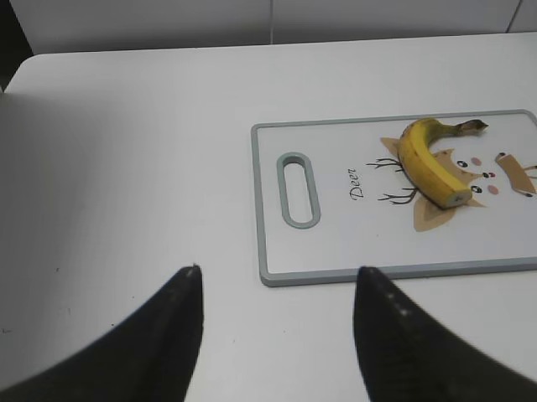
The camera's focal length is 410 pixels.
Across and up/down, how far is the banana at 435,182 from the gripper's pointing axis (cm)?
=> The in-plane displacement from the gripper axis to the banana at 435,182 amounts to 16.7 cm to the right and 7.2 cm down.
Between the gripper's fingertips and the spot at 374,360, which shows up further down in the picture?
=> The spot at 374,360 is further down in the picture.
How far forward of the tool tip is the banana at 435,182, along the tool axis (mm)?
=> Roughly 306 mm ahead of the tips.
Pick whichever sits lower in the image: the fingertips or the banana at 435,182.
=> In the image, the fingertips appear lower than the banana at 435,182.
